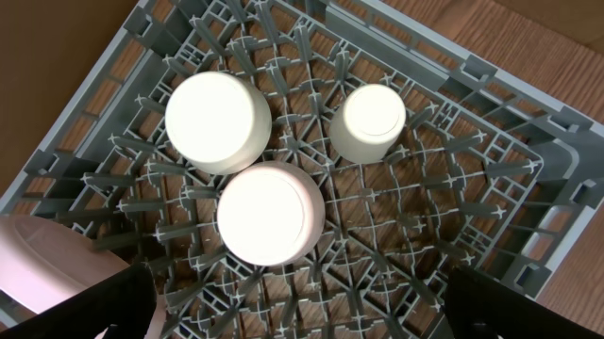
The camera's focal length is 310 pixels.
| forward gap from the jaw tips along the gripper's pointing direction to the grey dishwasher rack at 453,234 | 22.7 centimetres |
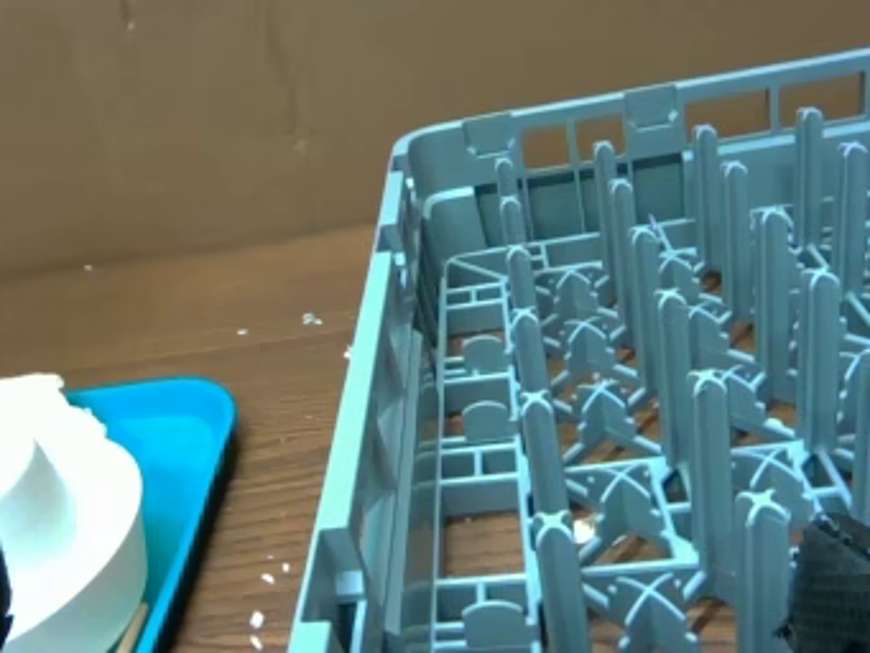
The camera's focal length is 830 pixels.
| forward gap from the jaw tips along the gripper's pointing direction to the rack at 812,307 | 18.8 centimetres |
